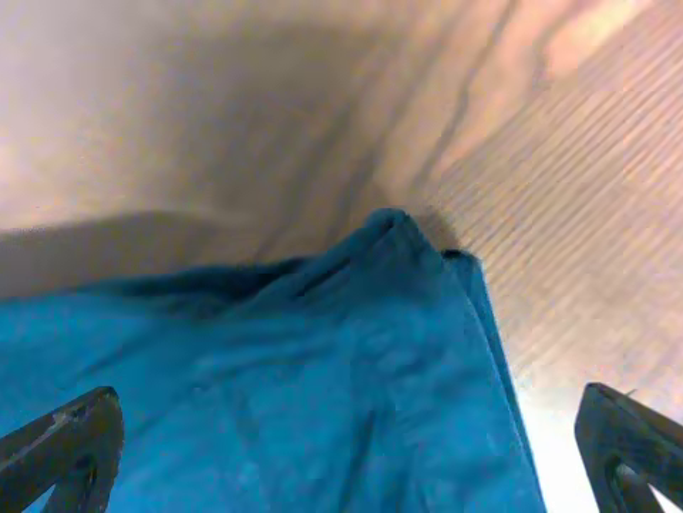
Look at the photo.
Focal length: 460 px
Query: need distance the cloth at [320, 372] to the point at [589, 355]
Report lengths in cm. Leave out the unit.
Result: 11.8
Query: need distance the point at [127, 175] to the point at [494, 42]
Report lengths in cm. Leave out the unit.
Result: 18.0
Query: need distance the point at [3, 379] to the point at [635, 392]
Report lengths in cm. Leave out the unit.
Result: 28.1
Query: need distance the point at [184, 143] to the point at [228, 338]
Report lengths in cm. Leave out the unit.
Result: 9.2
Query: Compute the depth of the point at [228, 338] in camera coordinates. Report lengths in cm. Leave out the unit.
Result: 20.6
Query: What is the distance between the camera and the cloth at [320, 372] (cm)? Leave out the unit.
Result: 20.4
